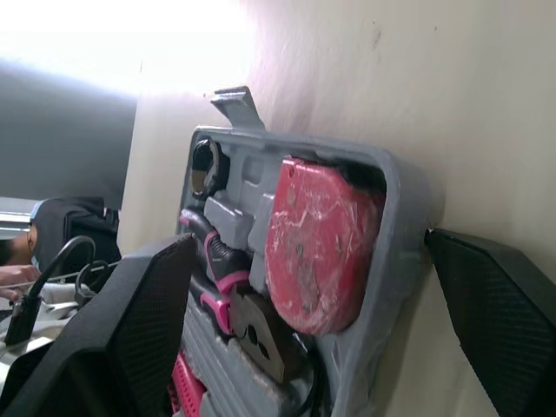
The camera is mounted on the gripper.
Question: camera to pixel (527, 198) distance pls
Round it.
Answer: 8 cm

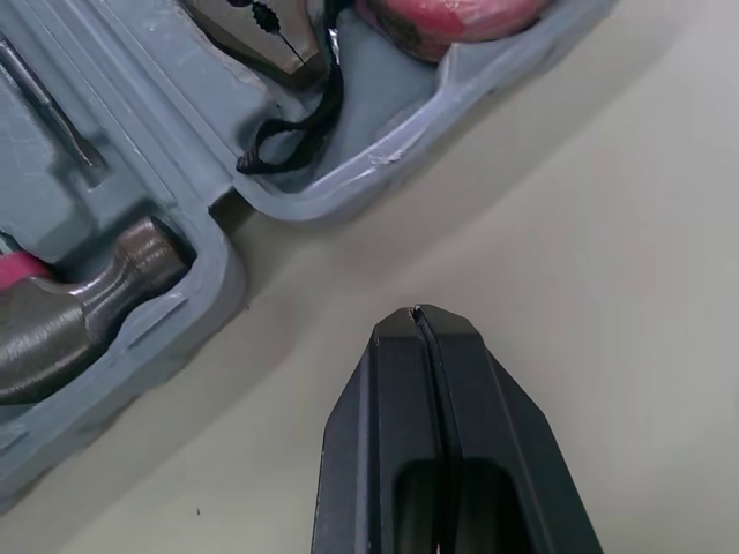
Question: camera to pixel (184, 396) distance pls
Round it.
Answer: 11 cm

